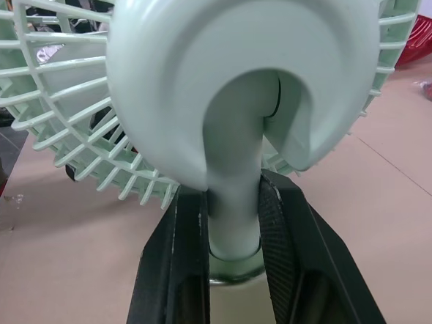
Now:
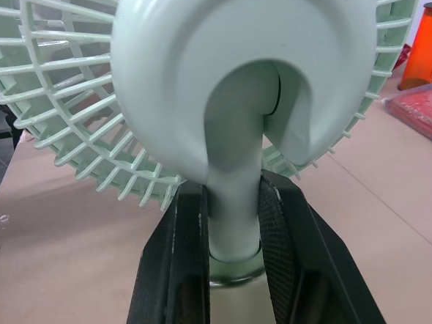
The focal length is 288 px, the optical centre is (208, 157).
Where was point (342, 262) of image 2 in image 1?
on the gripper
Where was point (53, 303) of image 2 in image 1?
[64, 288]
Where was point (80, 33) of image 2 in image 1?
moved
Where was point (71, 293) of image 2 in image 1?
[83, 278]
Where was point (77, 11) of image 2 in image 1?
moved
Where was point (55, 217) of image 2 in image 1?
[68, 199]
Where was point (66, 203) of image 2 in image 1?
[81, 185]
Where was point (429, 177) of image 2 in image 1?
out of view
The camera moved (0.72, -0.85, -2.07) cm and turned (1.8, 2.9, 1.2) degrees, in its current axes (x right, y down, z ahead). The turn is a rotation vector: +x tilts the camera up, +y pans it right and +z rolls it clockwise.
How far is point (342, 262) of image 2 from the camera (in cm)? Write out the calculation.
Same point in image 1: it moves with the camera, so can't triangulate
Estimated depth ≈ 6.1 cm
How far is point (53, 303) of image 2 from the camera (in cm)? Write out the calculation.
Same point in image 1: (64, 288)
Lens distortion: small
Corrected for the turn = (64, 288) rotated by (-1.8, -2.9, -1.2) degrees = (46, 306)
Shift in x = 46 - 53 = -7 px, too small to triangulate
Estimated depth ≈ 22.3 cm
